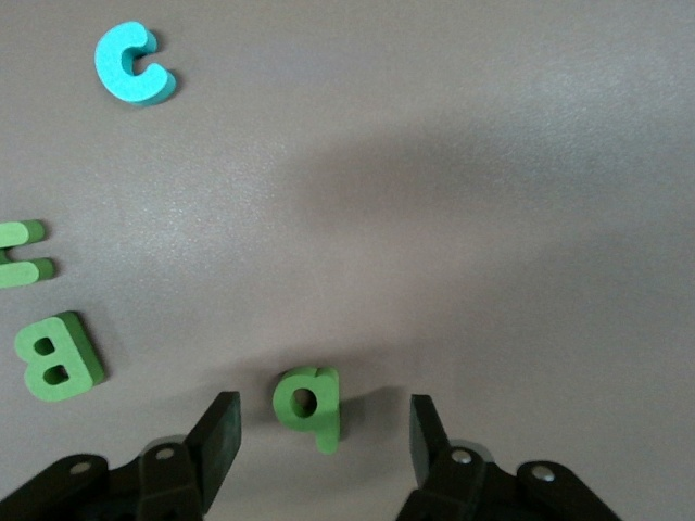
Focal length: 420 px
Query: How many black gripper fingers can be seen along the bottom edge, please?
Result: There are two black gripper fingers.
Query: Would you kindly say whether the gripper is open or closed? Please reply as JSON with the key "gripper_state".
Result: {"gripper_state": "open"}
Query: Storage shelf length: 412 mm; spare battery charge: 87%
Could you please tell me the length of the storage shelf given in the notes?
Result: The storage shelf is 412 mm long.
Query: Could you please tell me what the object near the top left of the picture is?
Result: A blue letter C
